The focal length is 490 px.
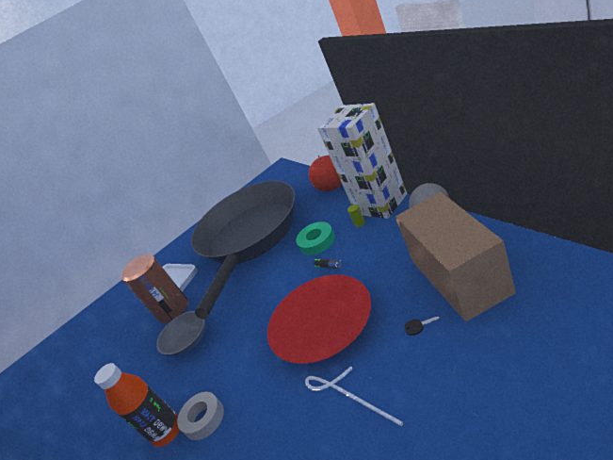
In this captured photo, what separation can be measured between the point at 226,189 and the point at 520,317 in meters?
0.889

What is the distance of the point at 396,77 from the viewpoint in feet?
3.606

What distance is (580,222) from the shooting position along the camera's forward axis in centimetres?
96.1

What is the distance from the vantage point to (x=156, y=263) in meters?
0.863

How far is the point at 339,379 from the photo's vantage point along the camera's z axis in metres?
0.644

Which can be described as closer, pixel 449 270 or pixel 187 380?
pixel 449 270

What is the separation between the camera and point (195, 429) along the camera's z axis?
2.162 feet

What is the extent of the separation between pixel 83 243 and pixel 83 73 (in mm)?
383

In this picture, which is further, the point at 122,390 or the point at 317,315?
the point at 317,315

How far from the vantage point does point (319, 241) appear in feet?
2.858

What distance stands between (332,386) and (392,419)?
0.321ft

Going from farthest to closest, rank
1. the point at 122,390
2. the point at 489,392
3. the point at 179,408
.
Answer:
1. the point at 179,408
2. the point at 122,390
3. the point at 489,392

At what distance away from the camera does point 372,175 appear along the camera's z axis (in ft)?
2.696

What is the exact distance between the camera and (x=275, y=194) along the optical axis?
3.520 feet

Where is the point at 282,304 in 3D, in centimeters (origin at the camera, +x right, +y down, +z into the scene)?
(-3.7, 12.0, 77.8)

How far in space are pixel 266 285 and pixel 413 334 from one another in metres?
0.310

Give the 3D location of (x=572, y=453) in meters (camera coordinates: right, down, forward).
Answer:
(0.259, 0.217, 0.467)
